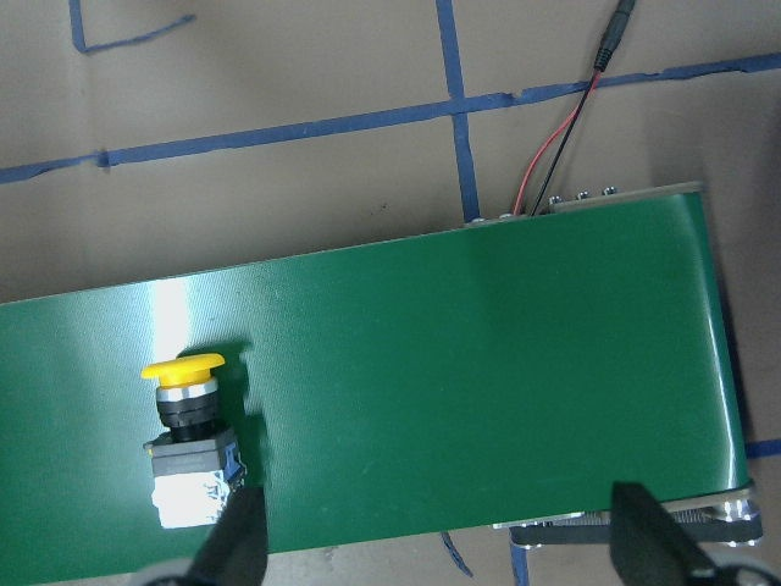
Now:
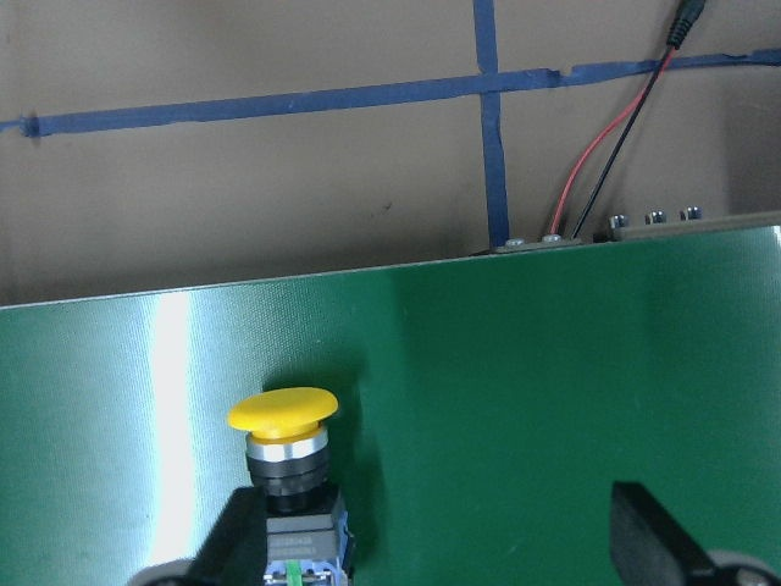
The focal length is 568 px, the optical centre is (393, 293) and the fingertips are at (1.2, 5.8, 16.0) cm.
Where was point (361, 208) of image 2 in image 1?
[363, 208]
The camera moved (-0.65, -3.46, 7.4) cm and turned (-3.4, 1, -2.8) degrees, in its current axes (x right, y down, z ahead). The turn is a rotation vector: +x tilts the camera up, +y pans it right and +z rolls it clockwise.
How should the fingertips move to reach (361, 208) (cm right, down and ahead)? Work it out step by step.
Match in image 1: (363, 208)
Lens distortion: small
Corrected for the turn = (363, 208) rotated by (3.4, -1, 2.8) degrees = (358, 171)
Shift in y = 171 - 208 = -37 px
Pixels from centre = 171 - 293 = -122 px
Depth = (focal length * move down - pixels from centre * move ahead) / shift = (568 * (-3.46) - (-122) * 7.4) / (-37) = (-1965.28 - (-902.8)) / (-37) = -1062.48 / (-37) = 28.7 cm
Right of the camera = (x - centre x) * depth / focal length = (361 - 393) * 28.7 / 568 = -1.6 cm
Down from the camera = (y - centre y) * depth / focal length = (208 - 293) * 28.7 / 568 = -4.3 cm
Offset = (right, down, depth) - fingertips = (-1.6, -4.3, 28.7) - (1.2, 5.8, 16.0) = (-2.8, -10.1, 12.7) cm
Would the fingertips close on that exact spot? no
